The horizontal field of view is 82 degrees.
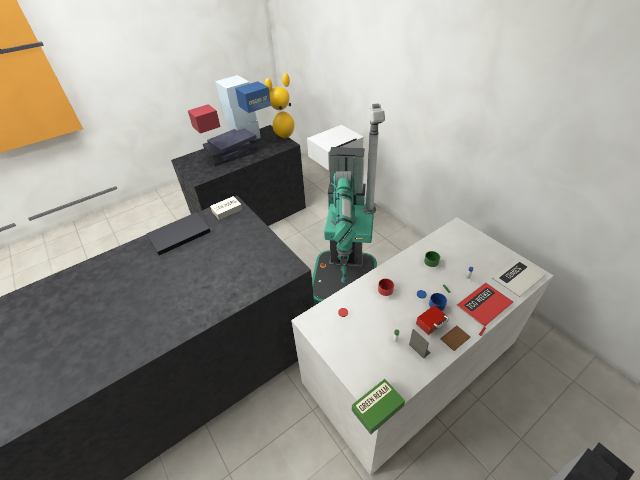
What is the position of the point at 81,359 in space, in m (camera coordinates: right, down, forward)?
(-1.159, 0.581, 1.788)

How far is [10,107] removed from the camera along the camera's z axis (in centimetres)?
304.2

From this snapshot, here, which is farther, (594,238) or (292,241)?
(292,241)

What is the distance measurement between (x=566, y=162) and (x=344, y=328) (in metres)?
1.635

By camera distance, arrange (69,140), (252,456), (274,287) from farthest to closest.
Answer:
(69,140) > (252,456) > (274,287)

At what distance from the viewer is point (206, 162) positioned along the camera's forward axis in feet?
10.759

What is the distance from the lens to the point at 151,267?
222.0cm

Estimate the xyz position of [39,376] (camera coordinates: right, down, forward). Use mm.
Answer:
(-1321, 643, 1732)

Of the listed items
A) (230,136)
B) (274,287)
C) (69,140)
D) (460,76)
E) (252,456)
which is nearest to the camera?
(274,287)

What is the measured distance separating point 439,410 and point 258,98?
2684 millimetres

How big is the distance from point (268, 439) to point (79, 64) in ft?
11.450

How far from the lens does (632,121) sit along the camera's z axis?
1835 mm

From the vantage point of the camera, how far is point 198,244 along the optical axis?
2.350 metres

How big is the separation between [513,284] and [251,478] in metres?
1.886

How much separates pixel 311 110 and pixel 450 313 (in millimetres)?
2976

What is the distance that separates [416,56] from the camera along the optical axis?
2.708 metres

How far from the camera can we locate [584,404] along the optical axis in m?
2.343

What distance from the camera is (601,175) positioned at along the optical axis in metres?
2.054

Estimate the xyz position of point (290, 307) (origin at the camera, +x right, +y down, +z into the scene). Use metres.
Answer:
(-0.179, 0.409, 2.227)

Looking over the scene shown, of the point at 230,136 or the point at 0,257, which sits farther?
the point at 0,257

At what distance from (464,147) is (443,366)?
165.9 centimetres

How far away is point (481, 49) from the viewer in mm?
2293

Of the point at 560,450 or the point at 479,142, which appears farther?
the point at 479,142
